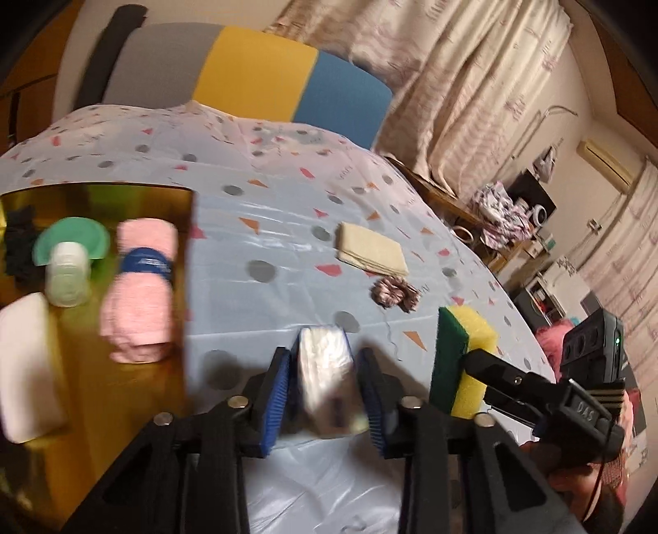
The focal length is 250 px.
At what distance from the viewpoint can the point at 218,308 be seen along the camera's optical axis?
19.3 centimetres

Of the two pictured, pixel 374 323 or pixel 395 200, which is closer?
pixel 374 323

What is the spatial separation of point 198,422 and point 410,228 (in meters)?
0.549

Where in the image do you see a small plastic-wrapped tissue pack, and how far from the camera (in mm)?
(325, 378), 108 mm

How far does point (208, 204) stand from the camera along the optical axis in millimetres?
280

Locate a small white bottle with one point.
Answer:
(68, 275)

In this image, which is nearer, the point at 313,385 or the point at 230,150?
the point at 313,385

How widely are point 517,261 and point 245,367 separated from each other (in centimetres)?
254.4

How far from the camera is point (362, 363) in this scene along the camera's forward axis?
11.1 cm

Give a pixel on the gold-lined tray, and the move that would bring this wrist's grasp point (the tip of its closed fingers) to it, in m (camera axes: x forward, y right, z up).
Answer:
[123,193], offset (0.038, -0.185, 0.121)

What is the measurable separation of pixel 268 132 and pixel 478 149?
4.111ft

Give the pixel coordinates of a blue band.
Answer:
(147, 262)

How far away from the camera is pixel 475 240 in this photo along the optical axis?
5.238ft

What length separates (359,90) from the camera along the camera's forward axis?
2.574ft

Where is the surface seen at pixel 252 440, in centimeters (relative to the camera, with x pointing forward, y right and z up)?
(6.4, -2.1, -4.6)

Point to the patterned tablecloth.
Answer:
(288, 230)

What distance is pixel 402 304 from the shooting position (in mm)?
323

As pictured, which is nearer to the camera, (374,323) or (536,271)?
(374,323)

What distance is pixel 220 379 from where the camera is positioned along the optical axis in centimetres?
15.4

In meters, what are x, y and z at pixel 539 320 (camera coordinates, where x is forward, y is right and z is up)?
(1.805, 2.149, -0.336)

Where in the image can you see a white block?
(27, 366)

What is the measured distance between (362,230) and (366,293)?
12.1cm

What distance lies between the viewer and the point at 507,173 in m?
1.602
